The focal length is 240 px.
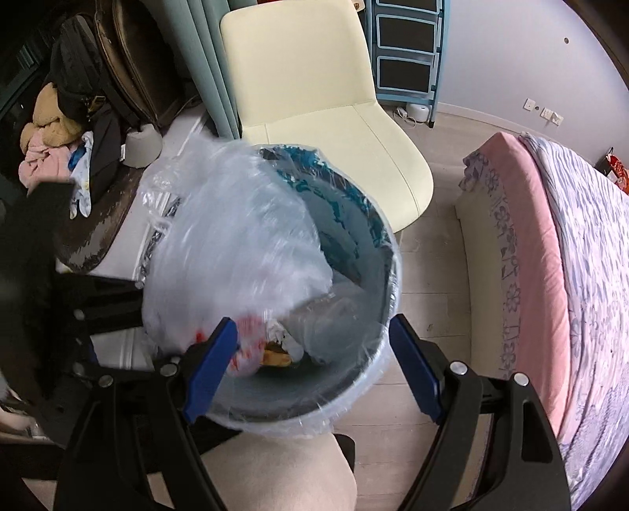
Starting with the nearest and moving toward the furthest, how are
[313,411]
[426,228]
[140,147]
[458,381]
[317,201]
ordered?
[458,381], [313,411], [317,201], [140,147], [426,228]

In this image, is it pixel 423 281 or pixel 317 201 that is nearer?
pixel 317 201

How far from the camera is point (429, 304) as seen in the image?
3.010 ft

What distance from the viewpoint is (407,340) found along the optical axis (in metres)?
0.093

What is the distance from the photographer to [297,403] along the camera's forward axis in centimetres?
16.8

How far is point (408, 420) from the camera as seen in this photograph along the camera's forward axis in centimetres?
77.6

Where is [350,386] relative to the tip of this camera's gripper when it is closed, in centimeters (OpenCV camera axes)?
(2.9, 5.9, 3.5)

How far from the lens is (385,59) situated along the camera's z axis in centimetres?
97.1

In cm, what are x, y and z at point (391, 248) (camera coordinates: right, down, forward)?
(6.8, -1.0, 19.8)

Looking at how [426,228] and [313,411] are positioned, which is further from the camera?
[426,228]

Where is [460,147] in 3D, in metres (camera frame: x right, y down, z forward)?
(1.005, -0.764, 1.259)

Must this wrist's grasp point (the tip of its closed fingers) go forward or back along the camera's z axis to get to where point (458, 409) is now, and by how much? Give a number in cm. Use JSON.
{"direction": "back", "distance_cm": 7.6}

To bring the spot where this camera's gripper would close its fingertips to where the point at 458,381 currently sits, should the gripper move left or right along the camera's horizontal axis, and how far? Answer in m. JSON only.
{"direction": "right", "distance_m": 0.050}

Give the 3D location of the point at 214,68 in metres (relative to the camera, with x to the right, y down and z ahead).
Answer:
(-0.210, -0.418, 0.368)

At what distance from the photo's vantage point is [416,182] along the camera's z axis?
1.823 ft

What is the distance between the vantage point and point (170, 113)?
40.4 cm

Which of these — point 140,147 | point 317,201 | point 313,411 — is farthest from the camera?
point 140,147

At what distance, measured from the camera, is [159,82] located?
13.12 inches

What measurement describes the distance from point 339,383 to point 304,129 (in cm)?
65.9

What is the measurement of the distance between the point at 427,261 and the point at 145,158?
107.3 centimetres

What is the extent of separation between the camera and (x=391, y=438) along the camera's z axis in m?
0.756

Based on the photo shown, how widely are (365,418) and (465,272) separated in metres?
0.775

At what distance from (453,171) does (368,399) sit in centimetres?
128.9

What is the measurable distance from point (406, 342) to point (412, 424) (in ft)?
3.303

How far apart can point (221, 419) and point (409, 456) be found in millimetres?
1025

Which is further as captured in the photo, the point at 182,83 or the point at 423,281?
the point at 423,281

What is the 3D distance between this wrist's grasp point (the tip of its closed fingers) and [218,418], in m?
0.117
